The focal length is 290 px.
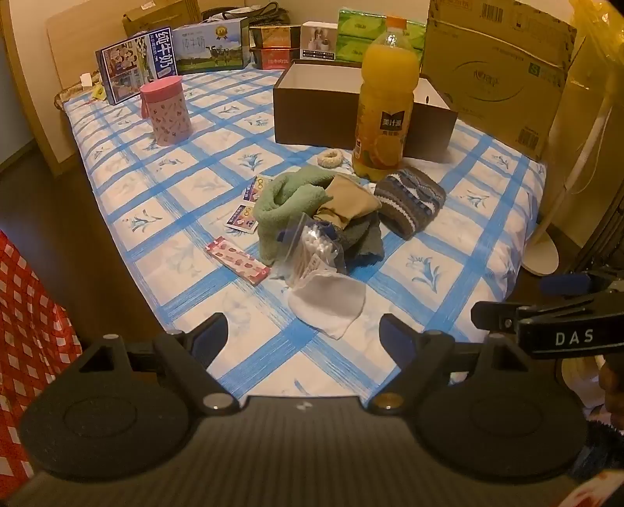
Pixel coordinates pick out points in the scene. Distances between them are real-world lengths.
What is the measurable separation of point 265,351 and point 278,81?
0.48 meters

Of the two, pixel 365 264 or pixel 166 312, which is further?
pixel 365 264

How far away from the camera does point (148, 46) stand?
0.74 meters

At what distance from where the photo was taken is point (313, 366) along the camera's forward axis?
0.28m

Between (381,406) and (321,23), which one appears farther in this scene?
(321,23)

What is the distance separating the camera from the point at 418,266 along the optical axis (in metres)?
0.35

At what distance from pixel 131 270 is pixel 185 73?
0.96 meters

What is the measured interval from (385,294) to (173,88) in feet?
1.78

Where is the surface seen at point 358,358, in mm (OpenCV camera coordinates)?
(57, 117, 282)

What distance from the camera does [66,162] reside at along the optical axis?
1.37 meters

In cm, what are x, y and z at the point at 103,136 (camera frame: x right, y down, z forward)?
(-55.0, -30.2, 61.7)

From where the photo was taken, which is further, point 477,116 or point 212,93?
point 212,93

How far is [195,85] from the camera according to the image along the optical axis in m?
0.83

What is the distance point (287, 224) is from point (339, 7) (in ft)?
5.09

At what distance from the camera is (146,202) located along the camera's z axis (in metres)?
0.44

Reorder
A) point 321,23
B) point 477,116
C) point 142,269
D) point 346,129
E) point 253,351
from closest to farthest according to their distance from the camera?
point 253,351 → point 142,269 → point 346,129 → point 477,116 → point 321,23

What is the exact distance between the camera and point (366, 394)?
257 millimetres

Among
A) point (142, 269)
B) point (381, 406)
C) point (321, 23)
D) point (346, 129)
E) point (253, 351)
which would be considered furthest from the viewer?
point (321, 23)

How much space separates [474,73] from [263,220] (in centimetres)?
69.6

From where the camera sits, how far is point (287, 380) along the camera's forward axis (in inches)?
10.54

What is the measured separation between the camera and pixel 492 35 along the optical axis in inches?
17.80

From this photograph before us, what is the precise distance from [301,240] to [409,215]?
0.584 feet

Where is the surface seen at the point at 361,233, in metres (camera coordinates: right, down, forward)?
(0.070, -0.016, 0.347)
